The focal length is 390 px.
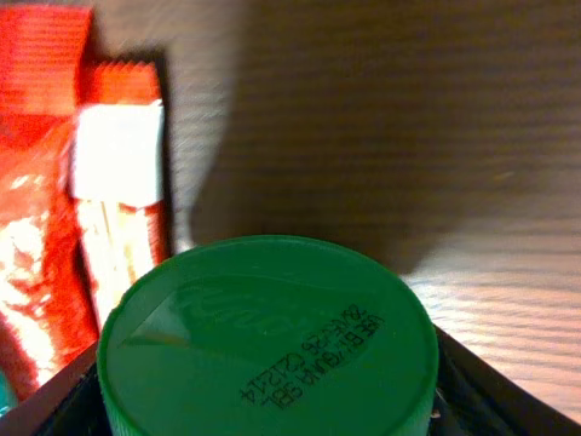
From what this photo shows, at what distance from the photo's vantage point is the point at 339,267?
8.3 centimetres

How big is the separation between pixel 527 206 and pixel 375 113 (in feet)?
0.138

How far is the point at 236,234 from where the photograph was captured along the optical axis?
0.112m

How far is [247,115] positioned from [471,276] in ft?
0.235

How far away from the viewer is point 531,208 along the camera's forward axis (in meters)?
0.097

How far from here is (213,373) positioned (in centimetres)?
6.3

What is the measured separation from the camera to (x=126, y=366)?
6.4cm

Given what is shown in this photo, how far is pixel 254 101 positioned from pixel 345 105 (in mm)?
22

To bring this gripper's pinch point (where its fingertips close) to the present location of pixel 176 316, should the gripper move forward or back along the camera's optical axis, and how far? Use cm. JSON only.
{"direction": "back", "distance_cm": 2.3}

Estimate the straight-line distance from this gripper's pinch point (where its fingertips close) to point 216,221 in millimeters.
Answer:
40

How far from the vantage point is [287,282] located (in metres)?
0.079

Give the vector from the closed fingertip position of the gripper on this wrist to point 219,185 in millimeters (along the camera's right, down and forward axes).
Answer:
(-11, -43, 12)

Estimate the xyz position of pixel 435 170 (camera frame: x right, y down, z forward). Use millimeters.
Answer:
(34, -11, 96)

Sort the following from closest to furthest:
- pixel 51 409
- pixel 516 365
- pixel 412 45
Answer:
1. pixel 51 409
2. pixel 412 45
3. pixel 516 365

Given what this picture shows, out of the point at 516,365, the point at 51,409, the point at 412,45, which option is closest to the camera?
the point at 51,409

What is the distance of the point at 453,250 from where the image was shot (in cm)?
10.4

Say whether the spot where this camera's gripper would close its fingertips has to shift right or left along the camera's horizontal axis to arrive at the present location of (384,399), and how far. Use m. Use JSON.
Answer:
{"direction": "right", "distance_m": 0.023}

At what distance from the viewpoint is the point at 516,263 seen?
4.07 inches

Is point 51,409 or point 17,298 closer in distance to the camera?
point 51,409

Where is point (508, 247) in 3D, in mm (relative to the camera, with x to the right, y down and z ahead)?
(54, 7, 102)

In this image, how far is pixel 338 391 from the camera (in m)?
0.062

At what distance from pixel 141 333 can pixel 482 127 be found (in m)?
0.084

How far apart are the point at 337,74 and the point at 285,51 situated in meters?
0.013

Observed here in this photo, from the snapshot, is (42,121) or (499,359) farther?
(499,359)

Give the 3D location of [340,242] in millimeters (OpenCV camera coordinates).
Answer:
(13, 7, 108)

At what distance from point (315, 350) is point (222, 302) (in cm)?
2.0
